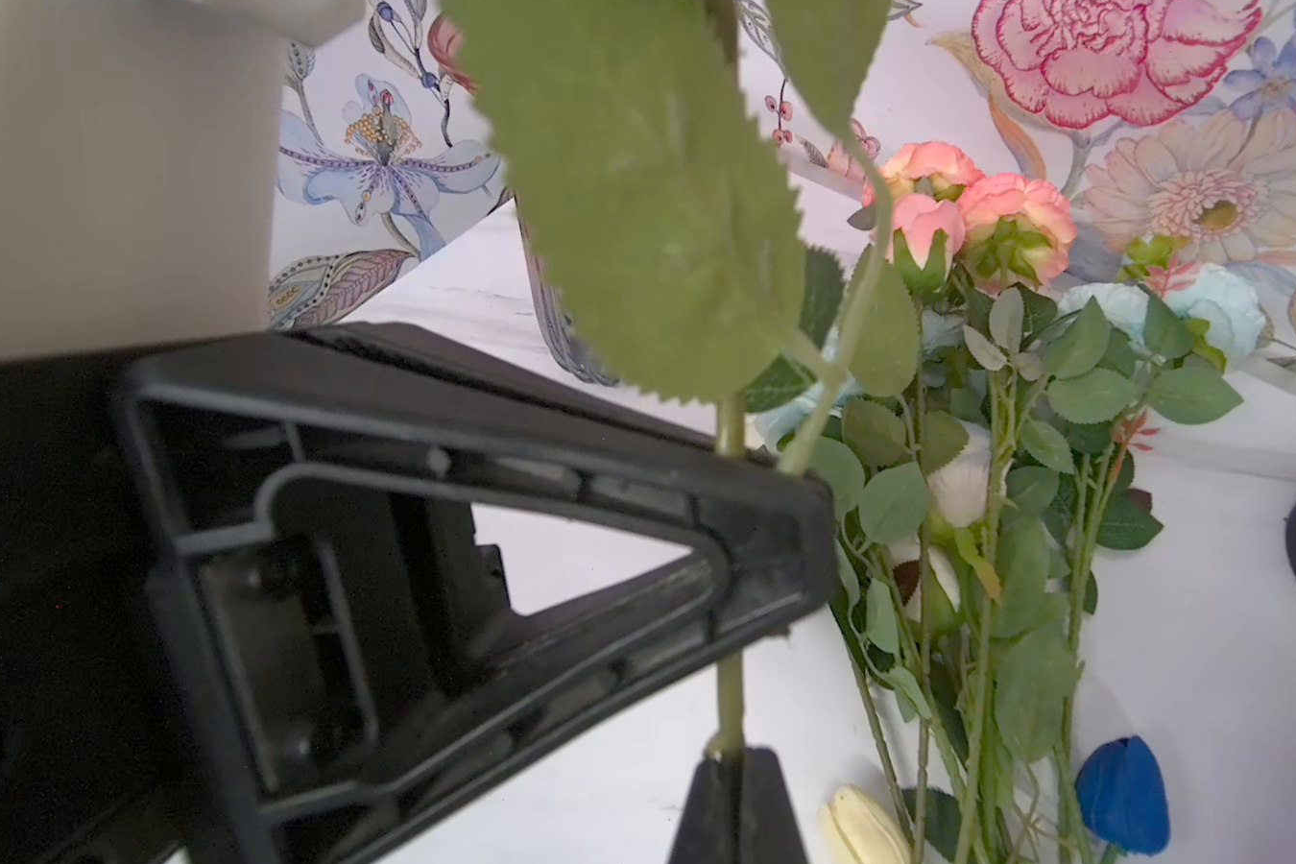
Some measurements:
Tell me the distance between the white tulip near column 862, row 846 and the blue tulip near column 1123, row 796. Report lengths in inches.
It's about 4.4 inches.
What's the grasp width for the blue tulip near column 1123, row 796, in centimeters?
3.5 centimeters wide.
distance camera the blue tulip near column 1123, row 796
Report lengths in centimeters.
Roughly 27.3 centimeters from the viewpoint.
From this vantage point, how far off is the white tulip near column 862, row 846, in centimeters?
Looks like 27.3 centimeters.
